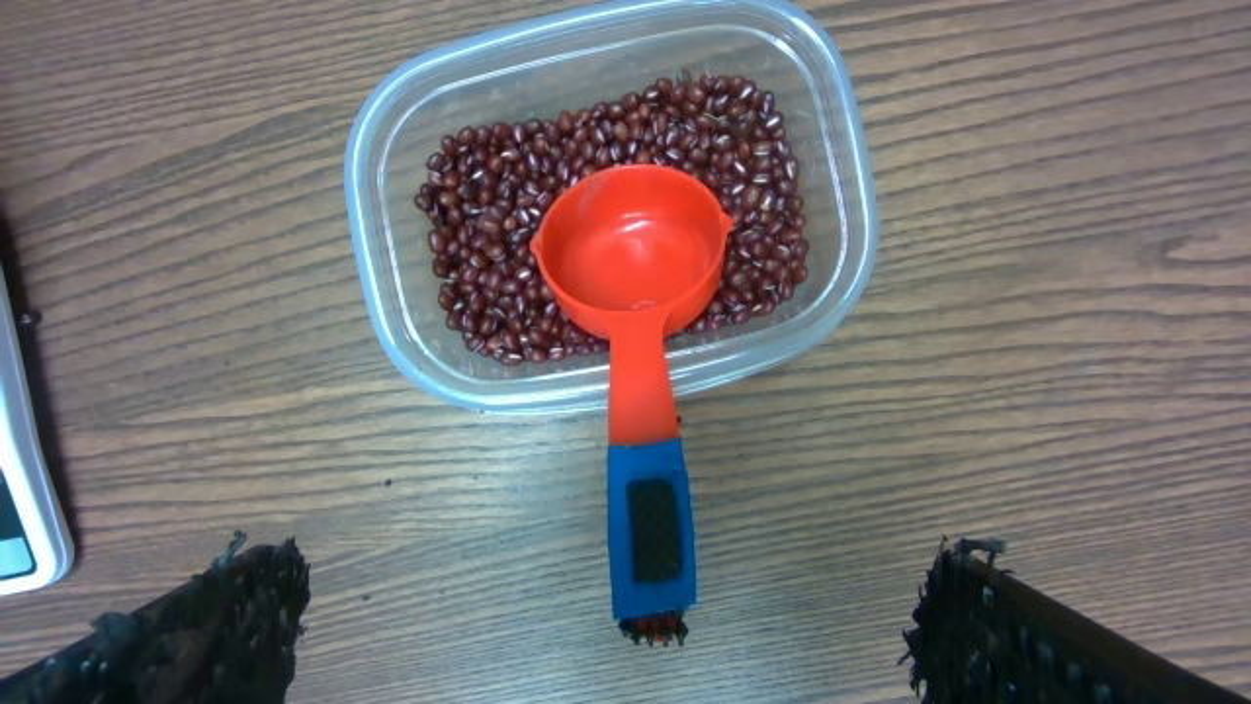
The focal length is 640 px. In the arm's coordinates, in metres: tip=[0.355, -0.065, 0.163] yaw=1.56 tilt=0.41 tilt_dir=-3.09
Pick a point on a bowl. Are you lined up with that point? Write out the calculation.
Bowl: at (550, 65)
Going straight down, the gripper lands at: (629, 470)
Offset right in the picture ≈ -0.026 m
Offset up in the picture ≈ 0.123 m
Picture right, in the arm's axes = (cos(yaw), sin(yaw)) = (cos(1.56), sin(1.56)) = (0.011, 1.000)
Picture up, in the arm's axes = (-sin(yaw), cos(yaw)) = (-1.000, 0.011)
Move = offset right · picture right + offset up · picture up = -0.026 · (0.011, 1.000) + 0.123 · (-1.000, 0.011) = (-0.123, -0.025) m
Target = tip + move = (0.355, -0.065) + (-0.123, -0.025) = (0.232, -0.090) m
Distance to move = √((-0.123)² + (-0.025)²) = 0.126 m
Lined up (within 0.02 m)? 0.126 ≥ 0.02, so no
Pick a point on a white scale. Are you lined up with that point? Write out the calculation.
White scale: at (36, 548)
Going straight down, the gripper lands at: (629, 470)
Offset right in the picture ≈ -0.249 m
Offset up in the picture ≈ -0.053 m
Picture right, in the arm's axes = (cos(yaw), sin(yaw)) = (cos(1.56), sin(1.56)) = (0.011, 1.000)
Picture up, in the arm's axes = (-sin(yaw), cos(yaw)) = (-1.000, 0.011)
Move = offset right · picture right + offset up · picture up = -0.249 · (0.011, 1.000) + (-0.053) · (-1.000, 0.011) = (0.050, -0.250) m
Target = tip + move = (0.355, -0.065) + (0.050, -0.250) = (0.405, -0.315) m
Distance to move = √(0.050² + (-0.250)²) = 0.255 m
Lined up (within 0.02 m)? 0.255 ≥ 0.02, so no
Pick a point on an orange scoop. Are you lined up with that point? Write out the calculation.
Orange scoop: at (628, 245)
Going straight down, the gripper lands at: (629, 470)
Offset right in the picture ≈ -0.002 m
Offset up in the picture ≈ 0.071 m
Picture right, in the arm's axes = (cos(yaw), sin(yaw)) = (cos(1.56), sin(1.56)) = (0.011, 1.000)
Picture up, in the arm's axes = (-sin(yaw), cos(yaw)) = (-1.000, 0.011)
Move = offset right · picture right + offset up · picture up = -0.002 · (0.011, 1.000) + 0.071 · (-1.000, 0.011) = (-0.071, -0.001) m
Target = tip + move = (0.355, -0.065) + (-0.071, -0.001) = (0.284, -0.066) m
Distance to move = √((-0.071)² + (-0.001)²) = 0.071 m
Lined up (within 0.02 m)? 0.071 ≥ 0.02, so no
